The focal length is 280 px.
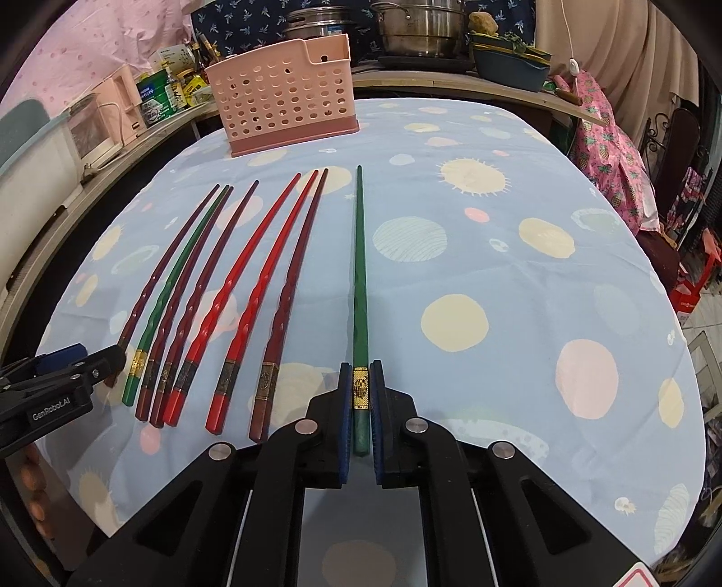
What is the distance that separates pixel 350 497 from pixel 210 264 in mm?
181

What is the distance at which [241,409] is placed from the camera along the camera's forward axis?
123mm

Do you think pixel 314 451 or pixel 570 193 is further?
pixel 570 193

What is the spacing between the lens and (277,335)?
14.5cm

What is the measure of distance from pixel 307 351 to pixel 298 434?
0.233 feet

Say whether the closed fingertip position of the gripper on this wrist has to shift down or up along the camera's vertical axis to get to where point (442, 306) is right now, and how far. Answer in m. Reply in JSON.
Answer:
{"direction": "up", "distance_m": 0.035}

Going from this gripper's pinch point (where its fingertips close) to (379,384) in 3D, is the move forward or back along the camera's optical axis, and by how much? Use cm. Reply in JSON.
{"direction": "back", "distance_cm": 3.1}

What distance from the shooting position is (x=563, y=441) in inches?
3.68

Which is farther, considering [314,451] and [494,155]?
[494,155]

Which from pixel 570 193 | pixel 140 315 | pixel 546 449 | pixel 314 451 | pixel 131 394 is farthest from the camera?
pixel 570 193

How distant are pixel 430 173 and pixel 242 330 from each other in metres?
0.204

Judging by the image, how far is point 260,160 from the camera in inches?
11.62

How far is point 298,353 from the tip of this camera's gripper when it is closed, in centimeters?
3.7

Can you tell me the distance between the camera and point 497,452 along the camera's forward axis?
60 millimetres

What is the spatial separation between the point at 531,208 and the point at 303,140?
11.32 inches

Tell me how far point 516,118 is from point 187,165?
1.901 feet

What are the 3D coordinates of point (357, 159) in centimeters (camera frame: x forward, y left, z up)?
(26.1, 0.5, 14.8)

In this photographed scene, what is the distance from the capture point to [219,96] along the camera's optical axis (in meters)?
0.255

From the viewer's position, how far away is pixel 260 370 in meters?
0.135

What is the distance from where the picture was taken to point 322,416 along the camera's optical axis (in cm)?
8.2

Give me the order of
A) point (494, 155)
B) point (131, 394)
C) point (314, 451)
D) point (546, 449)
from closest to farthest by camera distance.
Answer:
point (314, 451) → point (546, 449) → point (131, 394) → point (494, 155)

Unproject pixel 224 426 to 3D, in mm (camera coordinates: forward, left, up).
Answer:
(117, 68, -61)

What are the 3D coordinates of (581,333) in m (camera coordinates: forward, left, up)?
(0.124, -0.125, -0.017)

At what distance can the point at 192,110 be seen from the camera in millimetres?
486

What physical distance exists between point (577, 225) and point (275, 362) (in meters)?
0.248

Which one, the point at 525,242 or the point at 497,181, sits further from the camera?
the point at 497,181

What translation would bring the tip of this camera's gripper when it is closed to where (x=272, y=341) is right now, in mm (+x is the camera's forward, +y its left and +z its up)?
(14, 49, 17)
